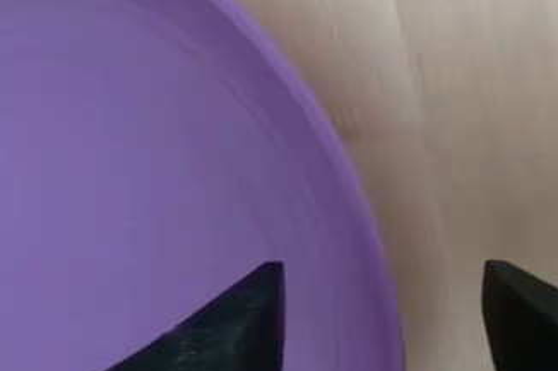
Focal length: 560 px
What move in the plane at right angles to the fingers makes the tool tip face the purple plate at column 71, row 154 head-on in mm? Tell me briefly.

Just 77 mm to the left and 15 mm up.

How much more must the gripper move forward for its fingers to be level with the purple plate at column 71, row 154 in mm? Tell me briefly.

Approximately 36 mm.

